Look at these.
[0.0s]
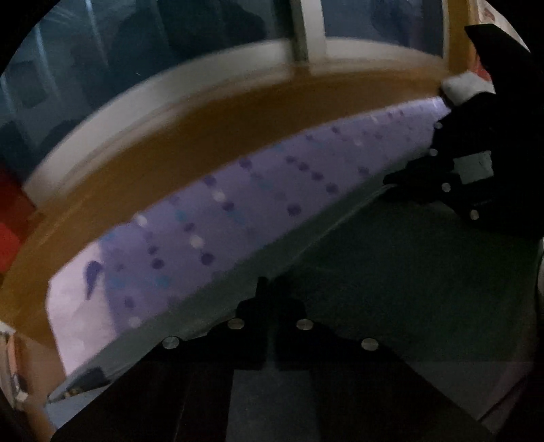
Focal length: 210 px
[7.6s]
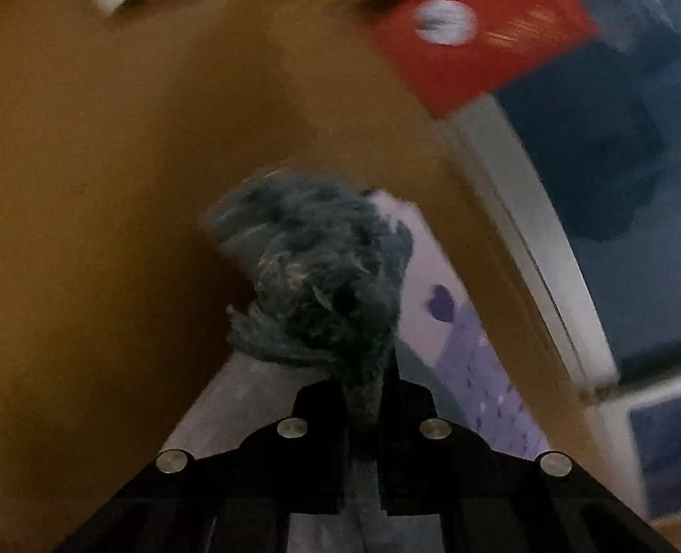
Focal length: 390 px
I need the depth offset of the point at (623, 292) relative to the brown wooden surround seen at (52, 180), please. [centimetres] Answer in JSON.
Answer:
{"value_cm": 29.0}
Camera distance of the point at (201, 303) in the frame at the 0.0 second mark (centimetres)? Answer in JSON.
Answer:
{"value_cm": 15.8}
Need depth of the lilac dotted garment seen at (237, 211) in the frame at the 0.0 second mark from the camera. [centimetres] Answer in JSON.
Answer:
{"value_cm": 21.1}
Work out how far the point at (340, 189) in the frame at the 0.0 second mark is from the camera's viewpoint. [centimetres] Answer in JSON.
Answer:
{"value_cm": 21.2}
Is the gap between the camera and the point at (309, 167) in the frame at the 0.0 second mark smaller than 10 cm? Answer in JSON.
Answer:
{"value": false}
